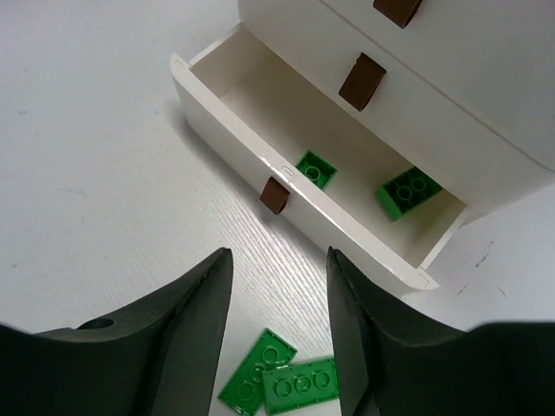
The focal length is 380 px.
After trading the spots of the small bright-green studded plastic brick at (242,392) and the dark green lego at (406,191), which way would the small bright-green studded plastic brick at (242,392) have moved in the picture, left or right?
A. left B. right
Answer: B
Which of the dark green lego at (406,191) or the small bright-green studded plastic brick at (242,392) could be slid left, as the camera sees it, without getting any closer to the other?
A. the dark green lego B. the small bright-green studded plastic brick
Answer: B
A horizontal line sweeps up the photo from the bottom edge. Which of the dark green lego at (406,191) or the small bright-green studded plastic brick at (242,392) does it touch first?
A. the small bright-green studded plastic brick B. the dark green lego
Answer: A
